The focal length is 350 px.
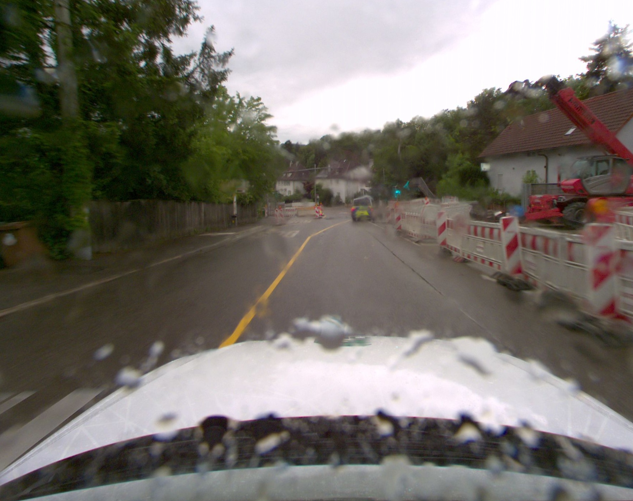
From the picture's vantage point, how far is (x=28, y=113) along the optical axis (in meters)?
9.51

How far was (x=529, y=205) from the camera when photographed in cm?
1578

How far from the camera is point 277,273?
26.8 feet

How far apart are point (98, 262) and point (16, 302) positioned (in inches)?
154

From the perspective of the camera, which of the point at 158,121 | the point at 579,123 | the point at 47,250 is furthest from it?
the point at 579,123

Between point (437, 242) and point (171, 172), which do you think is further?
point (171, 172)

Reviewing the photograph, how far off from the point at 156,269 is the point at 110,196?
6.69 meters

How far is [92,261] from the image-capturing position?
9.73 m

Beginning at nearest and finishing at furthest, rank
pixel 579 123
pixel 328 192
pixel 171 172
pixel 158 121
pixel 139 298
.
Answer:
pixel 139 298, pixel 158 121, pixel 171 172, pixel 579 123, pixel 328 192

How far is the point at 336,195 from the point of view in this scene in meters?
74.4

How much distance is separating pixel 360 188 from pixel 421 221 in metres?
56.5

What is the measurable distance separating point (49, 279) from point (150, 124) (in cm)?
475

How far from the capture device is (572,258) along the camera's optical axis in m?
4.29

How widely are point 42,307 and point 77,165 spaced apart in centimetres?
476

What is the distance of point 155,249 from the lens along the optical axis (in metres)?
12.5

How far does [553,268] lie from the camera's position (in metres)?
4.93

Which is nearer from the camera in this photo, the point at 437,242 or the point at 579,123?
the point at 437,242

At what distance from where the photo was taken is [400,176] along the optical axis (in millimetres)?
49845

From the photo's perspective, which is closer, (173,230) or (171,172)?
(171,172)

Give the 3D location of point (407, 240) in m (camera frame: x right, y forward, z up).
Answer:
(3.67, 13.72, 0.41)

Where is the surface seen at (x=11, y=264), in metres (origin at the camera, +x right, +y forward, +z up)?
(-7.00, 8.59, -0.26)

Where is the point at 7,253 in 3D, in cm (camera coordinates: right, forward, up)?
(-710, 857, -1)

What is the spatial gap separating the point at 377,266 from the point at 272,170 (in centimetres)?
2614
